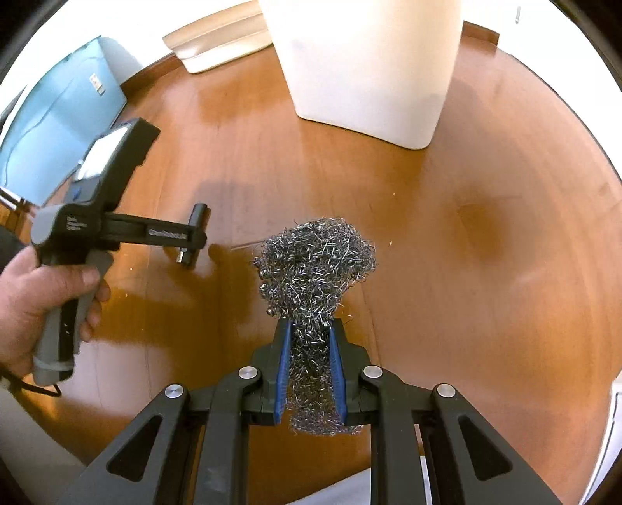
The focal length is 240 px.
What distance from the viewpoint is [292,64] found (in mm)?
210

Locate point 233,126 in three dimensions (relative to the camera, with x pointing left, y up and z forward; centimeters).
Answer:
(12.3, 22.3, 32.7)

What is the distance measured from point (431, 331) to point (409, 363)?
3.5cm

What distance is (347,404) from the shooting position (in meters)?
0.067

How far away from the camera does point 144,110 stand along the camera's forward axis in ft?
1.508

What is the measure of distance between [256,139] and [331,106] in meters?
0.116

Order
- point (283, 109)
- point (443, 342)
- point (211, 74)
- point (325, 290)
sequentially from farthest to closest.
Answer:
point (211, 74)
point (283, 109)
point (443, 342)
point (325, 290)

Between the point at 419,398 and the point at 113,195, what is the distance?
0.226 m

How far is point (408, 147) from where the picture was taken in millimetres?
254

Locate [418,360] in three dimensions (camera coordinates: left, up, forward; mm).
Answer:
(-95, -83, 184)

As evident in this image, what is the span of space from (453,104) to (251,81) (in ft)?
1.300

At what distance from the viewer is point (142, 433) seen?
0.043 m

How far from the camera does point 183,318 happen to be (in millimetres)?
228

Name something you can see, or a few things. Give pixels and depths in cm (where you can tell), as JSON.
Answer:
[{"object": "blue panel", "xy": [55, 128]}, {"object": "white trash bin", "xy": [369, 66], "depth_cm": 17.2}, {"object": "beige board", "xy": [218, 43]}, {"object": "black stick", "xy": [198, 214], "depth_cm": 25.5}]

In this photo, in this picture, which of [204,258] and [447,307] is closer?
[447,307]

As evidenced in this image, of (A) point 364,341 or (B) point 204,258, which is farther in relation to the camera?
(B) point 204,258

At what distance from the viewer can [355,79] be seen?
0.645 ft

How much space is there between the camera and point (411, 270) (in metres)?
0.212
